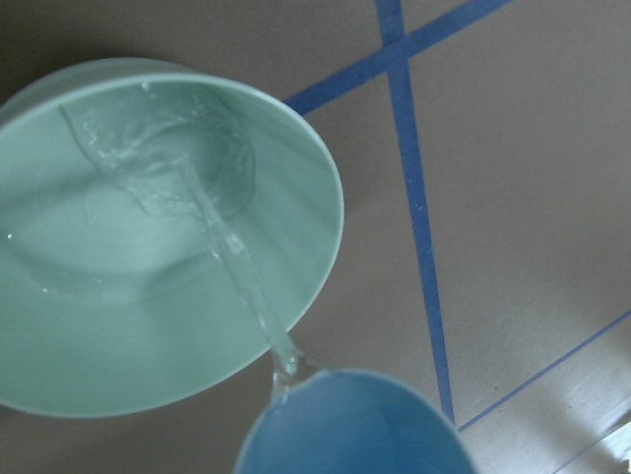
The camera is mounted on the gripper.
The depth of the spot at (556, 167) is 0.299 m.
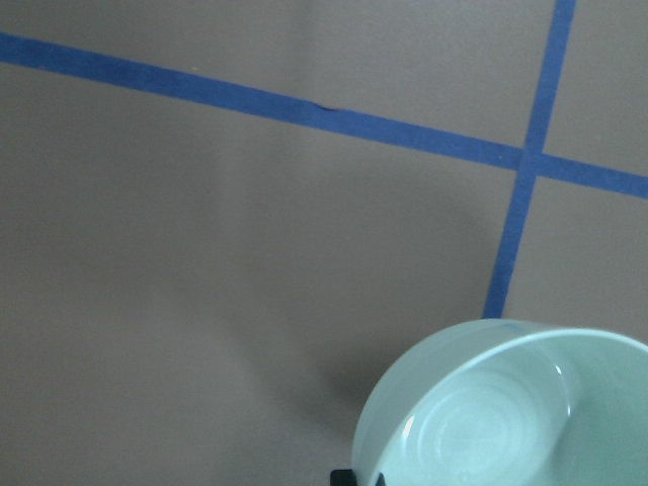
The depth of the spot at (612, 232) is 0.214 m.
